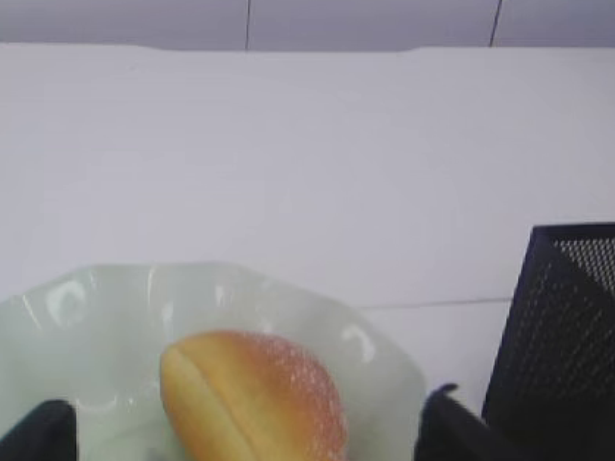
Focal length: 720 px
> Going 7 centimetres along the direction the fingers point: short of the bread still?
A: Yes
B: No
A
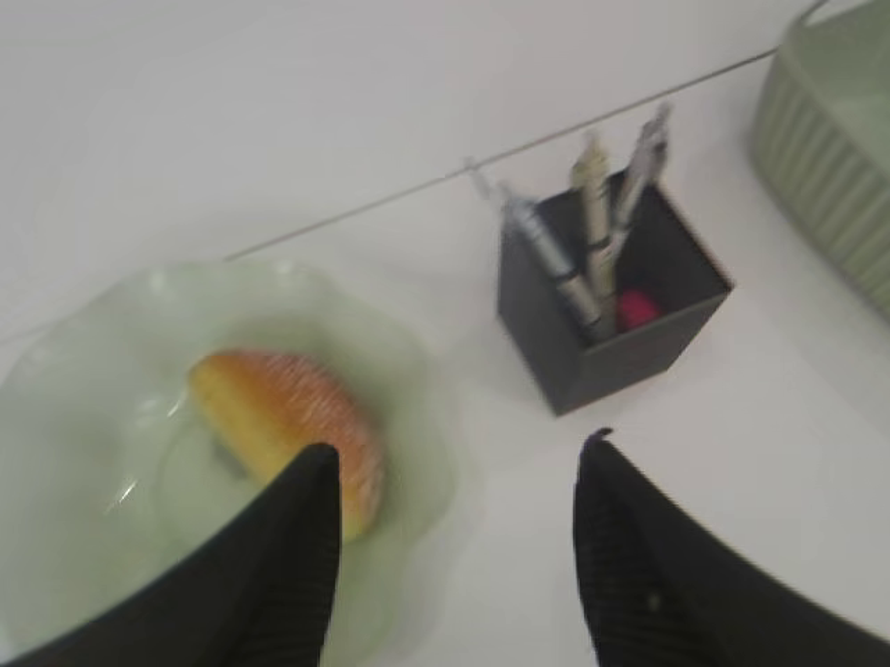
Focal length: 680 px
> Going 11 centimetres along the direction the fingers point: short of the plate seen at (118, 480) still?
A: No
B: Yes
B
